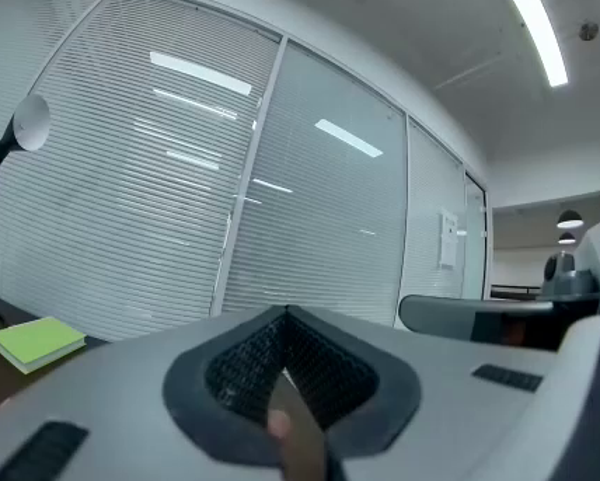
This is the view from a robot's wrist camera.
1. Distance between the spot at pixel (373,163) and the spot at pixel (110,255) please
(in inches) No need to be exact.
55
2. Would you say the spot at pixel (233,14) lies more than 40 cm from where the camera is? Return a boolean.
True
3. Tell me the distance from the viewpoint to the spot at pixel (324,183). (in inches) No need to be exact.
41
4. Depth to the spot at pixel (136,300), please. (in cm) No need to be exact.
66
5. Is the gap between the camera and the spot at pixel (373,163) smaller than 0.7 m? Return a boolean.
False
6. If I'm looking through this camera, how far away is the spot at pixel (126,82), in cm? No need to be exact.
56
